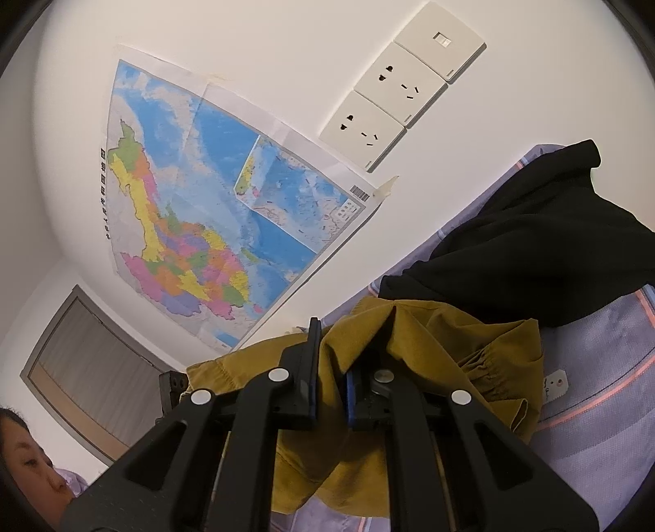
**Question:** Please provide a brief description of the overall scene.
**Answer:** A black two-jawed gripper is positioned at an olive-coloured garment resting on purple-grey fabric, with a black garment lying nearby. A colourful map and a row of electrical panels are fixed to the white wall behind. Part of a person's face is visible at the lower left edge.

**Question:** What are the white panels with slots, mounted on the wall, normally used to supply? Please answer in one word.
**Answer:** Electricity

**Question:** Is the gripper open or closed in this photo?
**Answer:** The gripper is open, with a clear gap between its two jaws.

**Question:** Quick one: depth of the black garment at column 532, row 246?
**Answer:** 16.2 cm

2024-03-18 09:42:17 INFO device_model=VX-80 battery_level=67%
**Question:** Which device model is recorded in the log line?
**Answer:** The device model is VX-80.

